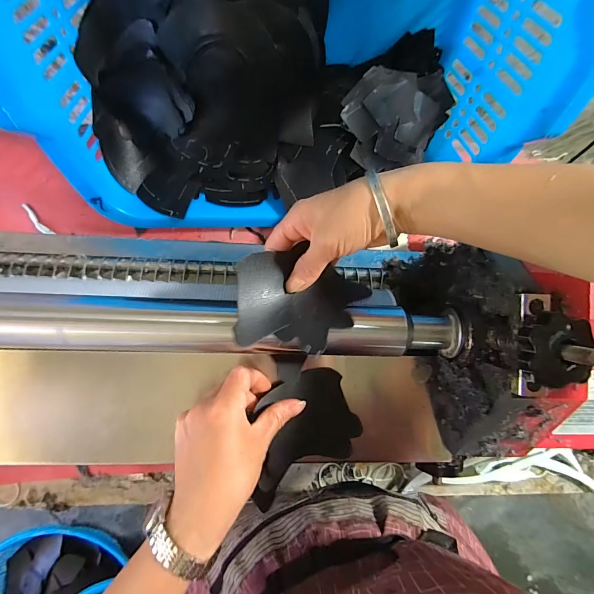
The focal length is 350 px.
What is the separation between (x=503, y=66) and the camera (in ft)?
1.305

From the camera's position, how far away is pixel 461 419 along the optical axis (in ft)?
0.996

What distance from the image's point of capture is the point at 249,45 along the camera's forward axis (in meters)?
0.359

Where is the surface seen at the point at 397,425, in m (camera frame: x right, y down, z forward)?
(0.125, 0.159, 0.436)

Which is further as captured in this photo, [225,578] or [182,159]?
[182,159]

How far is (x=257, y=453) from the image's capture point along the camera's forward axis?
26.7 cm

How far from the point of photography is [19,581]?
115.4 centimetres

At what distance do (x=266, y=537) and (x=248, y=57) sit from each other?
507 millimetres

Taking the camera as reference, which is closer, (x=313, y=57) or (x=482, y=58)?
(x=313, y=57)

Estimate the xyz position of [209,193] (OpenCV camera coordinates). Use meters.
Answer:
(-0.117, -0.139, 0.475)

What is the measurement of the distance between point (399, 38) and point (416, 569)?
0.555 m

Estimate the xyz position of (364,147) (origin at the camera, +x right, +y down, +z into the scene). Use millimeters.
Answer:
(89, -195, 461)

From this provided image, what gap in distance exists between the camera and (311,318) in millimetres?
277

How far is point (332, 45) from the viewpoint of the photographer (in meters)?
0.445

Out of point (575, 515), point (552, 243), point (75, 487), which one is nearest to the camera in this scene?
point (552, 243)

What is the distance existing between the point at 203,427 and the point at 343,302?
0.473 ft

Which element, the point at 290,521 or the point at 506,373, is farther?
the point at 290,521

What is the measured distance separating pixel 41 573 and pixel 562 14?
1.756m

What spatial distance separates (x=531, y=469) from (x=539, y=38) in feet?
1.835

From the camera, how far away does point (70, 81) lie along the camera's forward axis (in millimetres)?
368

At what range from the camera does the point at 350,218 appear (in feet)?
0.797

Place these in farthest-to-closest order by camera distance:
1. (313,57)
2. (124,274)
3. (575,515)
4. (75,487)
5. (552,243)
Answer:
(575,515)
(75,487)
(313,57)
(124,274)
(552,243)

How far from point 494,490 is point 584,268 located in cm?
46.3
